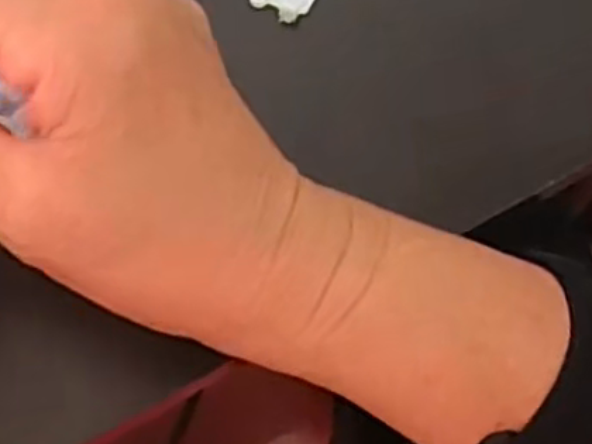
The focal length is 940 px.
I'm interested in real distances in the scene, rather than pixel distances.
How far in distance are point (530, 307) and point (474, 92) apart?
0.279 feet

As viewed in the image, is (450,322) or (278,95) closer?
(450,322)

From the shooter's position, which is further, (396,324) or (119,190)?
(396,324)

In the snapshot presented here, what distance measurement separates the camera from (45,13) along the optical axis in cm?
19.7

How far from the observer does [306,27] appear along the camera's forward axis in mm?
312

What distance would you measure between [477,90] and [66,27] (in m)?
0.148

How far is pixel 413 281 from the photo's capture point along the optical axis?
0.758 feet

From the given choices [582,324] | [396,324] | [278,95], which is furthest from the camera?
[278,95]

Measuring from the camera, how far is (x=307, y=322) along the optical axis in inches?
8.76

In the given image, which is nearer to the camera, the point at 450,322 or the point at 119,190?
the point at 119,190

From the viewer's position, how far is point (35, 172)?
19.8 cm

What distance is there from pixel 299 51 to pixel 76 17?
12.2 centimetres

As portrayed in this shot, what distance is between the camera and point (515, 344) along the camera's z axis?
23.3 cm

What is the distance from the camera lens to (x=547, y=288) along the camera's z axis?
252 millimetres

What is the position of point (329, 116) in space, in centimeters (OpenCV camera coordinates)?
(1.1, -3.4, 30.1)

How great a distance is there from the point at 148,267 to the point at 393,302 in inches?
2.35

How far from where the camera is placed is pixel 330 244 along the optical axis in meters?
0.229

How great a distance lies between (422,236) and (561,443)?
0.210ft

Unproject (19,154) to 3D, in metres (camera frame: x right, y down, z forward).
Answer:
(-0.058, -0.014, 0.198)

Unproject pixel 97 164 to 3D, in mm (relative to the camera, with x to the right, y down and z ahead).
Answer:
(-42, -12, 199)

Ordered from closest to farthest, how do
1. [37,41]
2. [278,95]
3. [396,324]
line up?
[37,41] < [396,324] < [278,95]

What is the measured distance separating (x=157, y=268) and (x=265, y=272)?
0.025m

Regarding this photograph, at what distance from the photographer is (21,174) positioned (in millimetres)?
197
